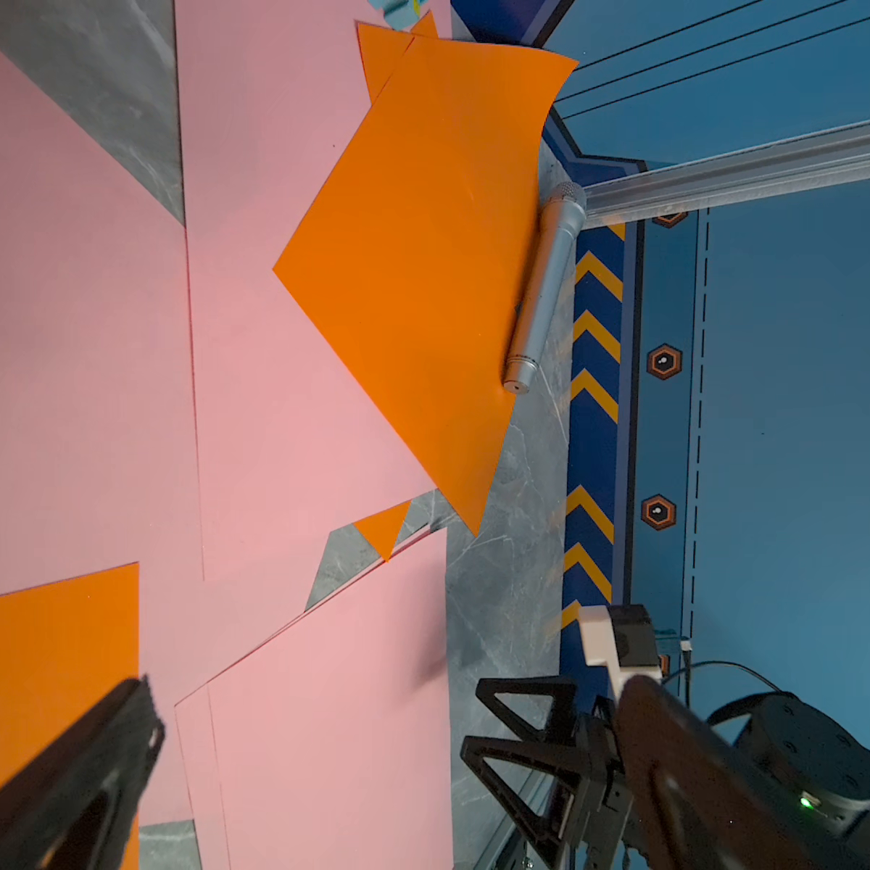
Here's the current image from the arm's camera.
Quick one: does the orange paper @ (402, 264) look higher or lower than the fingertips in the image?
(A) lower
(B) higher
B
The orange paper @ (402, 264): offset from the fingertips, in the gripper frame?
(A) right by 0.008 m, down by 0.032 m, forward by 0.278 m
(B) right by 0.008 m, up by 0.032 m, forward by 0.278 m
B
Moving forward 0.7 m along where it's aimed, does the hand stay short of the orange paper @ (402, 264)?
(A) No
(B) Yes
A
